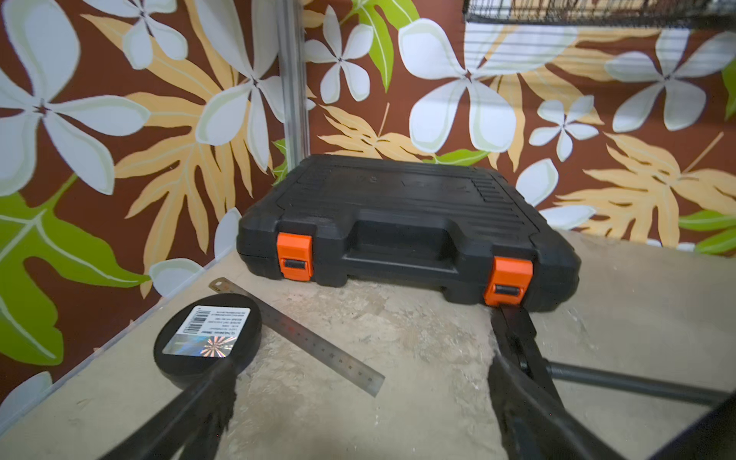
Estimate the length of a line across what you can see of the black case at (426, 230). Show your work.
Actual size: about 34.6 cm
Endpoints: (247, 210), (573, 247)
Apparent size = sqrt((573 - 247)^2 + (247 - 210)^2) = 328 px
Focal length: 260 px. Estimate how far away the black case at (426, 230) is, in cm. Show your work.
Distance = focal length * actual size / apparent size = 260 * 34.6 / 328 = 27.4 cm
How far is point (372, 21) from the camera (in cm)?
43.9
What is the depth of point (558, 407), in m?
0.069
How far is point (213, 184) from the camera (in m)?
0.376
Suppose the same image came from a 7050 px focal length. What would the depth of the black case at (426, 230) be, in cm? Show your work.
Distance = focal length * actual size / apparent size = 7050 * 34.6 / 328 = 743.7 cm
